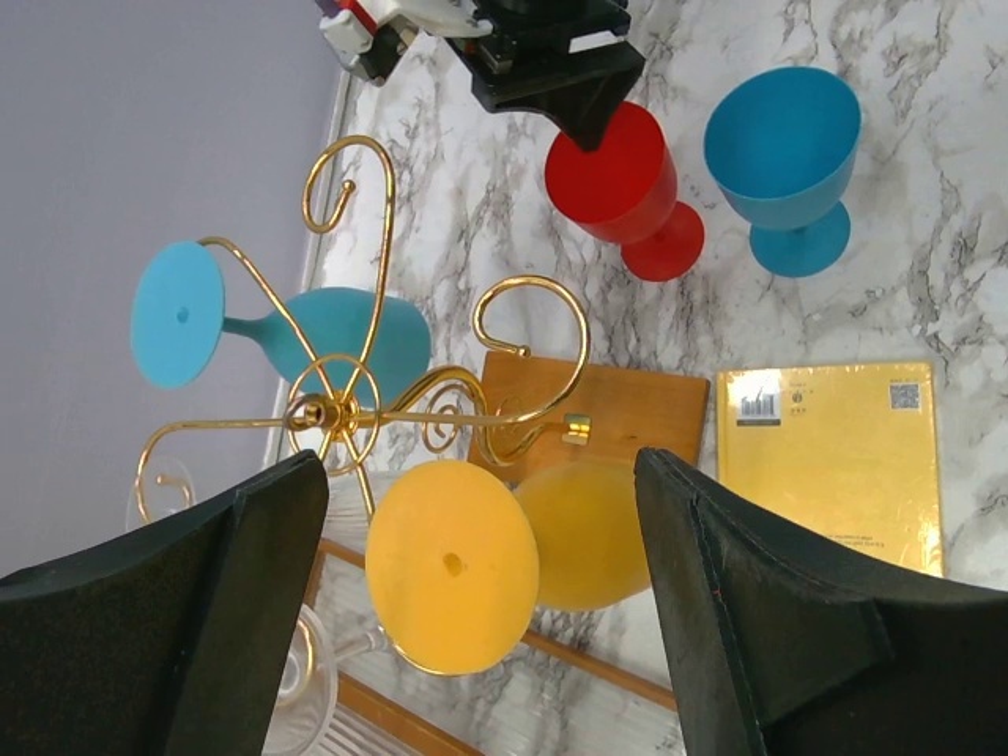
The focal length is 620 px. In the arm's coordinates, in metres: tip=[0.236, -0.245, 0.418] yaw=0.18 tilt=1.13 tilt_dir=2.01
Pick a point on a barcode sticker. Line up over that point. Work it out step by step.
Barcode sticker: at (904, 394)
Spot straight below the gripper: (739, 489)
Error right in the image ≈ 0.120 m
Error up in the image ≈ 0.063 m
Image right, in the arm's axes = (cos(yaw), sin(yaw)) = (cos(0.18), sin(0.18)) = (0.984, 0.179)
Image up, in the arm's axes = (-sin(yaw), cos(yaw)) = (-0.179, 0.984)
Move = error right × image right + error up × image up = 0.120 × (0.984, 0.179) + 0.063 × (-0.179, 0.984) = (0.107, 0.083) m
Goal = tip + move = (0.236, -0.245) + (0.107, 0.083) = (0.343, -0.162) m
Distance to move = √(0.107² + 0.083²) = 0.135 m
Lined up before the move (within 0.02 m)? 0.135 ≥ 0.02, so no
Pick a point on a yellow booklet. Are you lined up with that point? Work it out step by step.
Yellow booklet: at (827, 448)
Spot straight below the gripper: (739, 489)
Error right in the image ≈ 0.067 m
Error up in the image ≈ 0.028 m
Image right, in the arm's axes = (cos(yaw), sin(yaw)) = (cos(0.18), sin(0.18)) = (0.984, 0.179)
Image up, in the arm's axes = (-sin(yaw), cos(yaw)) = (-0.179, 0.984)
Move = error right × image right + error up × image up = 0.067 × (0.984, 0.179) + 0.028 × (-0.179, 0.984) = (0.061, 0.040) m
Goal = tip + move = (0.236, -0.245) + (0.061, 0.040) = (0.297, -0.205) m
Distance to move = √(0.061² + 0.040²) = 0.073 m
Lined up (within 0.02 m)? 0.073 ≥ 0.02, so no
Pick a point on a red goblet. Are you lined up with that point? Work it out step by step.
Red goblet: at (618, 189)
Spot straight below the gripper: (739, 489)
Error right in the image ≈ -0.036 m
Error up in the image ≈ 0.189 m
Image right, in the arm's axes = (cos(yaw), sin(yaw)) = (cos(0.18), sin(0.18)) = (0.984, 0.179)
Image up, in the arm's axes = (-sin(yaw), cos(yaw)) = (-0.179, 0.984)
Move = error right × image right + error up × image up = -0.036 × (0.984, 0.179) + 0.189 × (-0.179, 0.984) = (-0.069, 0.180) m
Goal = tip + move = (0.236, -0.245) + (-0.069, 0.180) = (0.167, -0.065) m
Distance to move = √((-0.069)² + 0.180²) = 0.193 m
Lined up (within 0.02 m)? 0.193 ≥ 0.02, so no
